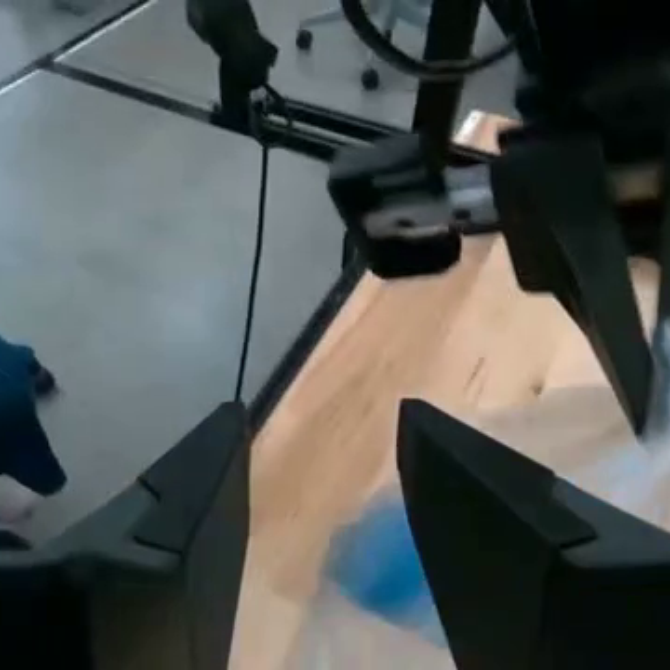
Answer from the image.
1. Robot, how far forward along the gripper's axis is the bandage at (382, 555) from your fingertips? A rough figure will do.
Estimated 24 cm.
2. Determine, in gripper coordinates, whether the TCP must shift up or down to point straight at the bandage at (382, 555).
You'd move down.
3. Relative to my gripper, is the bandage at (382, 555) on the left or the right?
Pretty sure it's right.
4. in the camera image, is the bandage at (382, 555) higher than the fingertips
No.
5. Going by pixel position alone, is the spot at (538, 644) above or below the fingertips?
In the photo, the spot at (538, 644) is below the fingertips.
